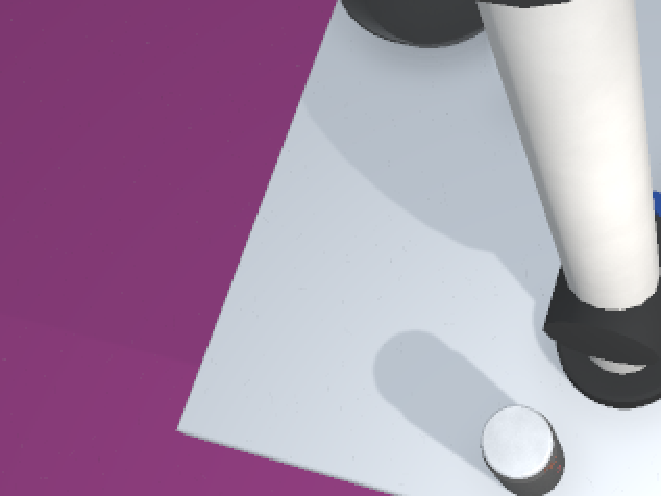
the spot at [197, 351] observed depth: 2.01 meters.
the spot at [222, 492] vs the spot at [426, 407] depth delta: 0.82 meters.
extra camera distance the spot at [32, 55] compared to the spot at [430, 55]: 1.17 meters.
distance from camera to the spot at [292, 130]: 1.24 meters.
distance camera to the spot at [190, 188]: 2.15 meters.
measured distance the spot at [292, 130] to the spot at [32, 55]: 1.35 meters.
